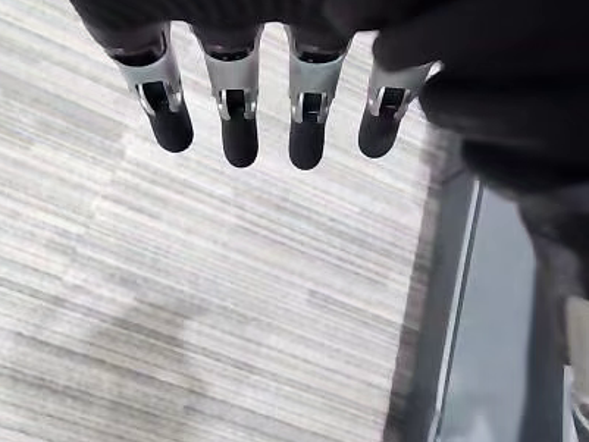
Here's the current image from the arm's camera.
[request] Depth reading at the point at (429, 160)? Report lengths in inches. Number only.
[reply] 28.9
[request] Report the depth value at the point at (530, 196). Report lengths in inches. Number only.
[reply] 2.8
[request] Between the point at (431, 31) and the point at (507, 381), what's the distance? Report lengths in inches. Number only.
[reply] 20.0
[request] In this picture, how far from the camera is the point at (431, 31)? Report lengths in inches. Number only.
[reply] 2.5
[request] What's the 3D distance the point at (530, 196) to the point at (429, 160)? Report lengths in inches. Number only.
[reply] 27.3
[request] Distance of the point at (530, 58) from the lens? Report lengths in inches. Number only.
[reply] 2.3
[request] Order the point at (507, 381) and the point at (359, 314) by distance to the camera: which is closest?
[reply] point at (507, 381)
